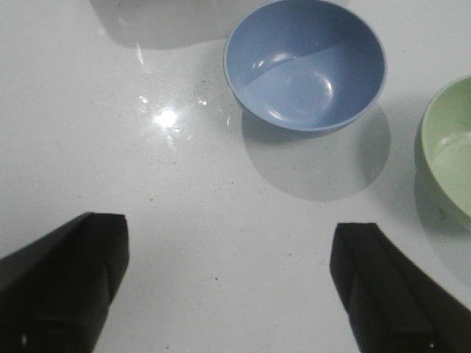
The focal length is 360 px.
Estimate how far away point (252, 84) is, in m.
0.351
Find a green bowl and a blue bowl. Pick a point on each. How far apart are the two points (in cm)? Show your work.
Green bowl: pixel (444, 135), depth: about 32.8 cm
Blue bowl: pixel (305, 62), depth: about 35.7 cm
Gap across the image: about 14.0 cm
Depth gap = 35.7 - 32.8 = 2.9 cm
Distance = sqrt(gap across the image^2 + depth gap^2) = sqrt(14.0^2 + 2.9^2) = 14.3 cm
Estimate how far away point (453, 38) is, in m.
0.375
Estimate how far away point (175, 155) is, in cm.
33.0
